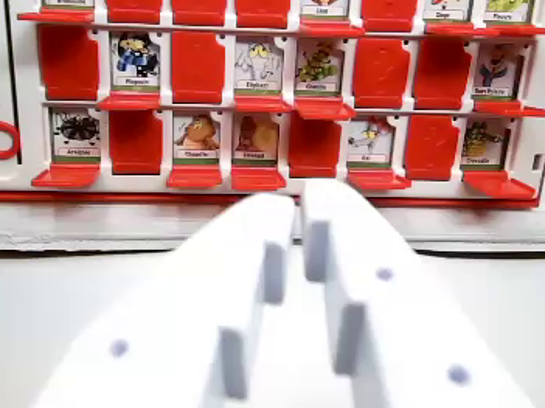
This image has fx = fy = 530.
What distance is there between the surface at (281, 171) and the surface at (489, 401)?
235 mm
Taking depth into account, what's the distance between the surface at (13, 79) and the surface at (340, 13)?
169 mm
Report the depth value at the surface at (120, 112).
270 mm
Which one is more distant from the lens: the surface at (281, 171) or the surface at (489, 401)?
The surface at (281, 171)
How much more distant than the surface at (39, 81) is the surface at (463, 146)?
44 mm
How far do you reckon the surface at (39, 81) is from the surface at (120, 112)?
42 mm
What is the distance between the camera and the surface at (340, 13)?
269 mm
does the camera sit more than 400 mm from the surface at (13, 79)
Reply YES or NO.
NO
